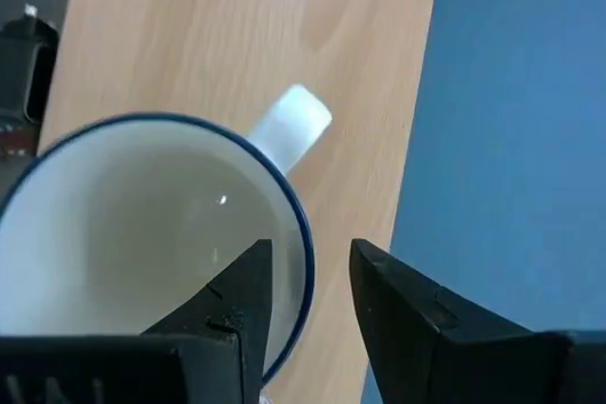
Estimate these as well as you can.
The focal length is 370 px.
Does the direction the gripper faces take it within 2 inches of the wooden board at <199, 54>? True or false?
False.

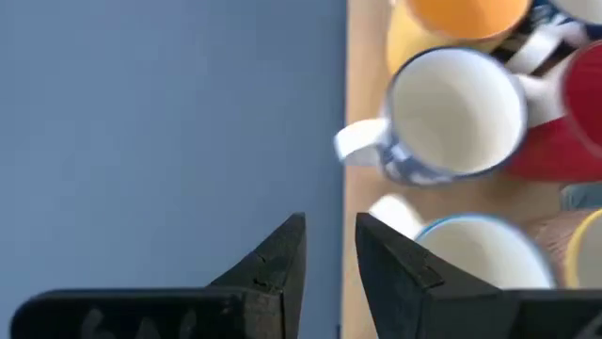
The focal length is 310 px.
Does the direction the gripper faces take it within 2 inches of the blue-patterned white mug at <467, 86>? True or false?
False.

